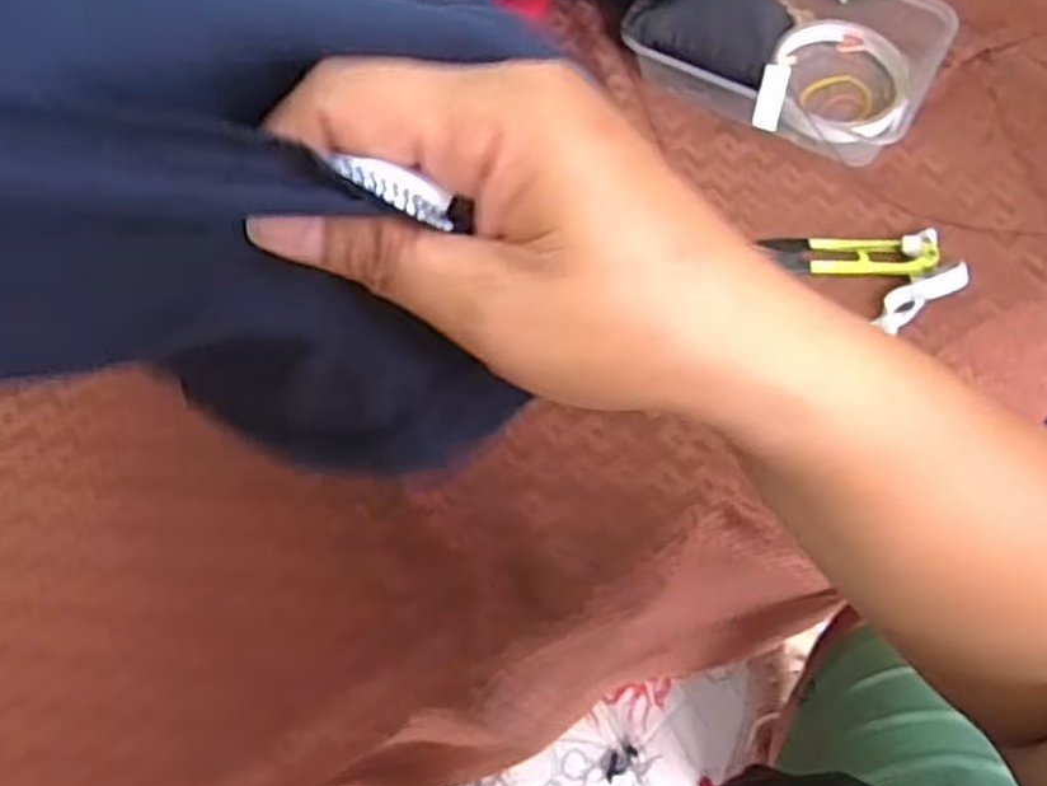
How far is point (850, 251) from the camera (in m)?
0.50
